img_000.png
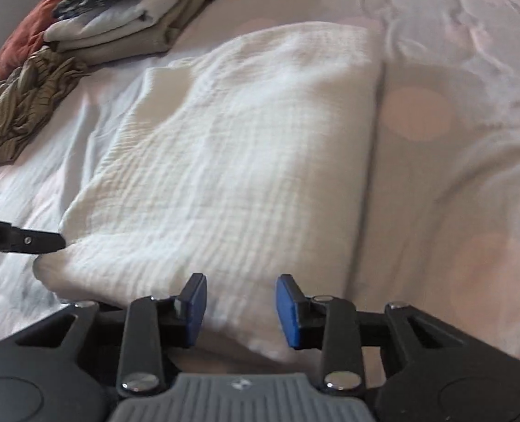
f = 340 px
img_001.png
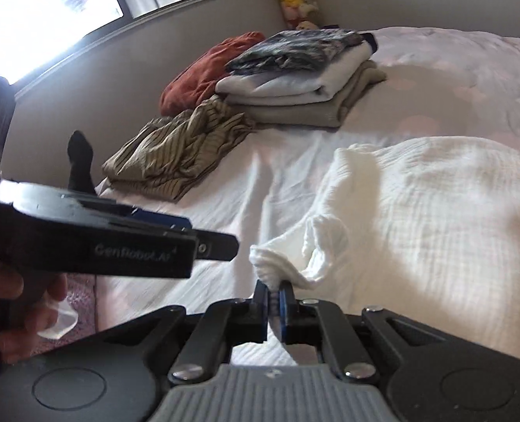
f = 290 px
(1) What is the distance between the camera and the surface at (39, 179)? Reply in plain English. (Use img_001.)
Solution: From the look of it, the surface at (39, 179) is 115.9 centimeters from the camera.
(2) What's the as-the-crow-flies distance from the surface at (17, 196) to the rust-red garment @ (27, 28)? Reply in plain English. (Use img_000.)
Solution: The real-world distance between the surface at (17, 196) and the rust-red garment @ (27, 28) is approximately 46.9 centimeters.
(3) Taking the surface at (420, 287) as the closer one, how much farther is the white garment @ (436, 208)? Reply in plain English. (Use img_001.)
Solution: The distance from the camera to the white garment @ (436, 208) minus the distance to the surface at (420, 287) comes out to 4.9 centimeters.
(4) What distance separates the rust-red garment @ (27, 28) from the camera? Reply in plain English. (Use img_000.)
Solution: The distance between the lens and the rust-red garment @ (27, 28) is 55.5 centimeters.
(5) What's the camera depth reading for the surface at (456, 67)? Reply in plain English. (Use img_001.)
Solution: From the look of it, the surface at (456, 67) is 53.6 centimeters from the camera.
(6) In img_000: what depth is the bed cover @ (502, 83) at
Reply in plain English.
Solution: From the lens, the bed cover @ (502, 83) is about 27.8 centimeters away.
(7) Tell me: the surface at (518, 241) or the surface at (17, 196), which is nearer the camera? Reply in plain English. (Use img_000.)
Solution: Looking at the surface at (518, 241) and the surface at (17, 196), what sits nearer the lens is the surface at (518, 241).
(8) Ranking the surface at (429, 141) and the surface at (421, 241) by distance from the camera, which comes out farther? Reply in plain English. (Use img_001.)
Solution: When the surface at (429, 141) and the surface at (421, 241) are compared by camera distance, the farther is the surface at (429, 141).
